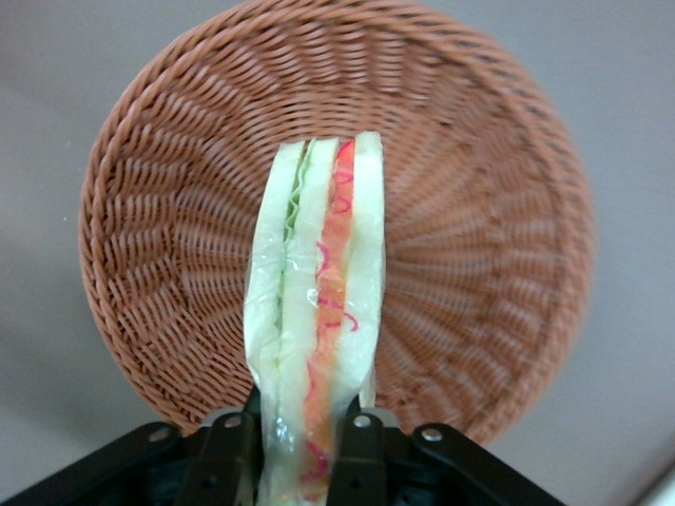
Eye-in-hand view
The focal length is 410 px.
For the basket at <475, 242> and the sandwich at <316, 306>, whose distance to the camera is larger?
basket
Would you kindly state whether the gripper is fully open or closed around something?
The gripper is closed around the wrapped item.
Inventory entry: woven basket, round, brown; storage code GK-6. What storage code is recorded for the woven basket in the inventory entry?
The recorded storage code is GK-6.
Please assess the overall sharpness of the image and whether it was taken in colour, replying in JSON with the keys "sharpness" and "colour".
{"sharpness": "slightly soft", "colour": true}
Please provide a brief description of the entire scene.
A round, woven brown basket rests on a plain grey surface. In front of it, a black gripper holds a sandwich in clear wrapping, with pale bread and visible green and orange-red fillings.
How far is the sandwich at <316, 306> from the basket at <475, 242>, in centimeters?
16.1
